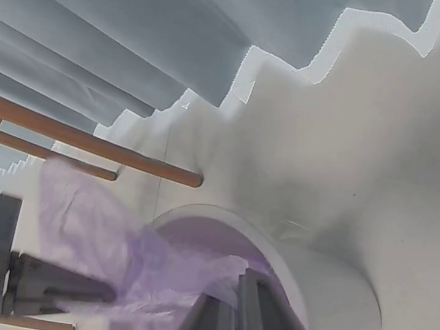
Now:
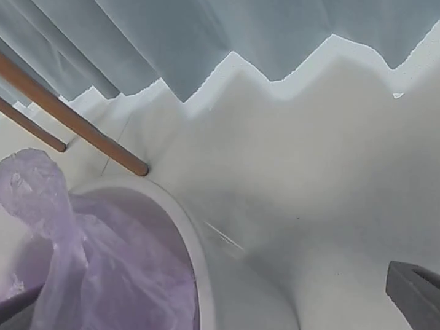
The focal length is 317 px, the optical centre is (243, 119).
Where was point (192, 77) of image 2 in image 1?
[220, 80]
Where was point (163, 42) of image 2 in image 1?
[186, 55]
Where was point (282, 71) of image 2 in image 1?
[306, 56]
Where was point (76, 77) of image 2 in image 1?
[109, 104]
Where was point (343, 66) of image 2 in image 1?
[364, 35]
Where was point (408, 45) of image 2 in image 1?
[425, 2]
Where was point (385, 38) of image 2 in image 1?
[399, 0]
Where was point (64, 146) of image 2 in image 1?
[114, 175]
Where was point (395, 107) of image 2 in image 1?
[423, 65]
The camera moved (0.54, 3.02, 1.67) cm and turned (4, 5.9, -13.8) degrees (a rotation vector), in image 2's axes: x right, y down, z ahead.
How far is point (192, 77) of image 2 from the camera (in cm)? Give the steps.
In image 1: (220, 80)
Lens distortion: small
Corrected for the turn = (220, 80) rotated by (-4, -5.9, 13.8) degrees = (195, 94)
Disparity in y = 94 - 77 = 17 px
Pixels from centre = 94 - 119 = -25 px
Depth = (focal length · move down - pixels from centre · move ahead) / disparity = (317 · 3.02 - (-25) · 1.67) / 17 = (957.34 - (-41.75)) / 17 = 999.09 / 17 = 58.8 cm
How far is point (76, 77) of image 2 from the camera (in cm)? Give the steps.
In image 1: (109, 104)
Lens distortion: too large to triangulate
Depth ≈ 75.2 cm
